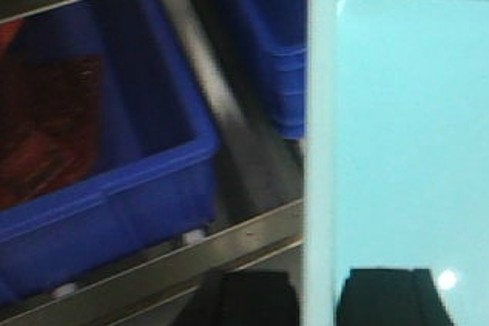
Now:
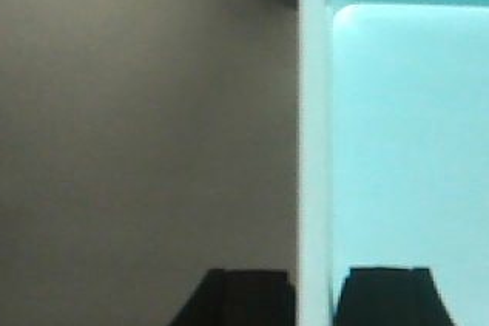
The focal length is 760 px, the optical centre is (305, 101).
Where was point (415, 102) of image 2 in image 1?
[422, 91]
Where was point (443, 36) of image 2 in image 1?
[450, 25]
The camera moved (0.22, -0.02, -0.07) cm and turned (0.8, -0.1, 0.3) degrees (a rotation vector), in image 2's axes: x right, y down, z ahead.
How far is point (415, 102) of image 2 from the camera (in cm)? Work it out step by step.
Same point in image 1: (422, 91)
Lens distortion: small
With the camera's turn undone = (422, 91) rotated by (-0.8, 0.1, -0.3) degrees = (423, 101)
Shift in x = 423 - 415 = 8 px, too small to triangulate
Depth ≈ 22.8 cm
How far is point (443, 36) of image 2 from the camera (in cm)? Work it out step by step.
Same point in image 1: (450, 25)
Lens distortion: small
With the camera's turn undone = (450, 25) rotated by (-0.8, 0.1, -0.3) degrees = (451, 35)
Shift in x = 451 - 443 = 8 px, too small to triangulate
Depth ≈ 23.5 cm
